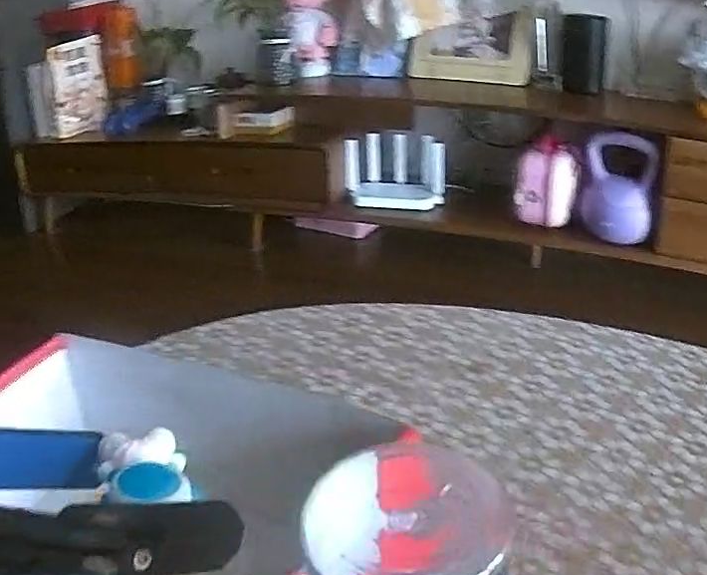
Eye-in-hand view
What is the depth value of the spot at pixel (231, 134)? -> 2.02 m
In this picture, how far from the camera is the spot at pixel (310, 32)? -> 2.03 m
From this vantage point, how far off is the spot at pixel (460, 288)? -> 1.89 m
Assess if the spot at pixel (640, 105) is at a larger distance from the camera than the spot at pixel (644, 496). -> Yep
camera to the spot at pixel (98, 36) distance pls -> 2.25 m
Distance from camera to the spot at pixel (342, 277): does it exceed 3 m? -> Nope
